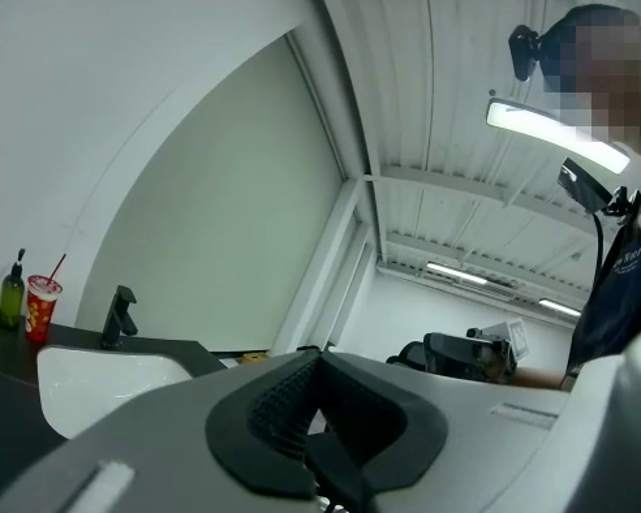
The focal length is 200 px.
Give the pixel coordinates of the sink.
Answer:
(97, 382)

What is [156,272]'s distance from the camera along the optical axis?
691 mm

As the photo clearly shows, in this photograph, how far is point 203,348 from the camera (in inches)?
27.59

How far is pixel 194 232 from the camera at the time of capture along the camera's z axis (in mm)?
816

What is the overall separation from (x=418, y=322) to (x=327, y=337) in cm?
264.2

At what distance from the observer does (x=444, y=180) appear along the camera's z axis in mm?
1809

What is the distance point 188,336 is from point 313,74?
6.152ft

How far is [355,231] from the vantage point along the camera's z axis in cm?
296.0

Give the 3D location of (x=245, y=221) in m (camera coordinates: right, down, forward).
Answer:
(-0.433, -0.201, 1.087)

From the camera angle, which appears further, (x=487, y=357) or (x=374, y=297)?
(x=374, y=297)

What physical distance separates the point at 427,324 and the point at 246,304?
4183mm

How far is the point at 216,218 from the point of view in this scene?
91.0cm

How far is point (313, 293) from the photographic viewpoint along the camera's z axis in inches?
72.51

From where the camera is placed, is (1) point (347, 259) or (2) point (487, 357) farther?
(1) point (347, 259)

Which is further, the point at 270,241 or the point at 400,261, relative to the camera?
the point at 400,261

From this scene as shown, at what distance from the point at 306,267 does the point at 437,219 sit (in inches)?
80.91

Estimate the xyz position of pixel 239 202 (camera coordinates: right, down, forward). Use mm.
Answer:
(-444, -296, 1007)

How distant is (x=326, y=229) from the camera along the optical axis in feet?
6.574
